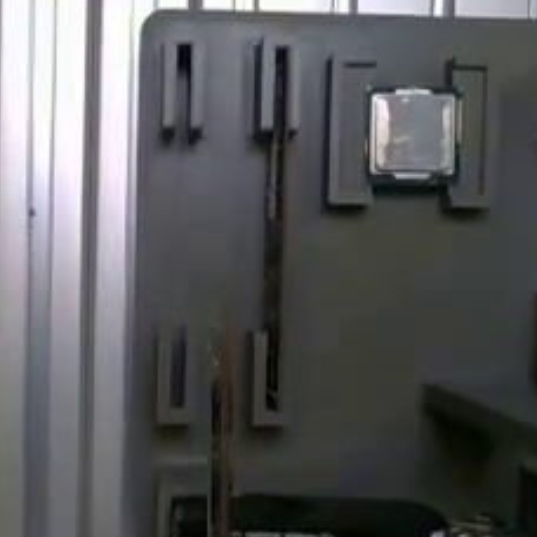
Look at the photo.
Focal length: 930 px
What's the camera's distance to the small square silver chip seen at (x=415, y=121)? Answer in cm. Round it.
It's roughly 35 centimetres from the lens.
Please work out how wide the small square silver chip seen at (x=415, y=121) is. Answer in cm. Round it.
Around 3 centimetres across.
